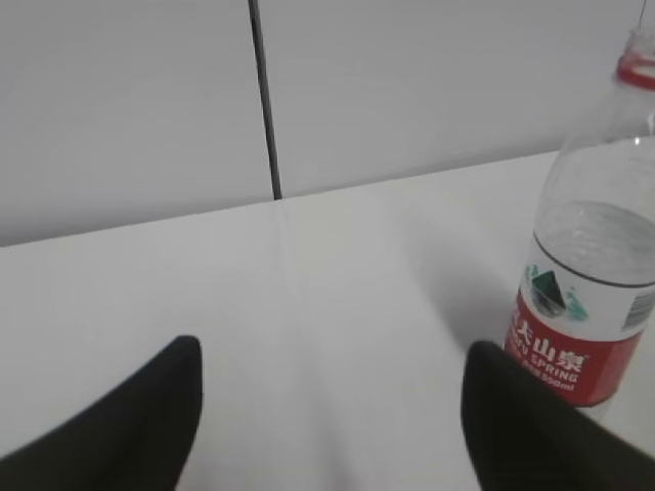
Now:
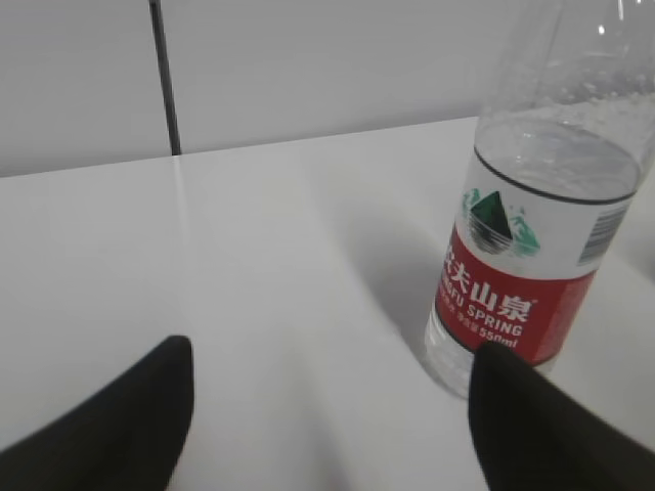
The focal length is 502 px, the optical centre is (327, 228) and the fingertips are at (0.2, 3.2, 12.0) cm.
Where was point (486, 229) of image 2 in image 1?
[544, 297]
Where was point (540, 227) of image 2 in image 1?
[588, 302]
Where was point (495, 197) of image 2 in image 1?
[551, 275]
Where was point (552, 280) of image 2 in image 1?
[600, 342]
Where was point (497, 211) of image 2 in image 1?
[552, 286]
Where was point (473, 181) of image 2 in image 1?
[533, 258]
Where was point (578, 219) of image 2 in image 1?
[618, 298]
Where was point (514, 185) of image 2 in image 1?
[564, 269]
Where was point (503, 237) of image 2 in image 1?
[557, 306]
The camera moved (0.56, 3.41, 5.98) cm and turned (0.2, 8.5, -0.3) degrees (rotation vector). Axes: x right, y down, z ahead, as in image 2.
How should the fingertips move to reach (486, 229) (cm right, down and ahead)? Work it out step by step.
Same point in image 1: (544, 297)
Lens distortion: small
Corrected for the turn = (544, 297) rotated by (-0.2, -8.5, 0.3) degrees = (460, 296)
Shift in y = 296 − 229 = 67 px
Pixels from centre = 296 − 228 = 68 px
Depth = (focal length × move down − pixels from centre × move ahead) / shift = (502 × 3.41 − 68 × 5.98) / 67 = (1711.82 − 406.64) / 67 = 1305.18 / 67 = 19.5 cm
Right of the camera = (x − centre x) × depth / focal length = (486 − 327) × 19.5 / 502 = 6.2 cm
Down from the camera = (y − centre y) × depth / focal length = (229 − 228) × 19.5 / 502 = 0.0 cm
Offset = (right, down, depth) − fingertips = (6.2, 0.0, 19.5) − (0.2, 3.2, 12.0) = (6.0, -3.2, 7.5) cm
Would the fingertips close on that exact spot? no
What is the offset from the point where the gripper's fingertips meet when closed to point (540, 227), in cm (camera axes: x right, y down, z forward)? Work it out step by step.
Same point in image 1: (588, 302)
Lens distortion: small
Corrected for the turn = (588, 302) rotated by (-0.2, -8.5, 0.3) degrees = (499, 300)
Shift in y = 300 − 227 = 73 px
Pixels from centre = 300 − 228 = 72 px
Depth = (focal length × move down − pixels from centre × move ahead) / shift = (502 × 3.41 − 72 × 5.98) / 73 = (1711.82 − 430.56) / 73 = 1281.26 / 73 = 17.6 cm
Right of the camera = (x − centre x) × depth / focal length = (540 − 327) × 17.6 / 502 = 7.5 cm
Down from the camera = (y − centre y) × depth / focal length = (227 − 228) × 17.6 / 502 = 0.0 cm
Offset = (right, down, depth) − fingertips = (7.5, 0.0, 17.6) − (0.2, 3.2, 12.0) = (7.3, -3.2, 5.6) cm
Would the fingertips close on that exact spot? no
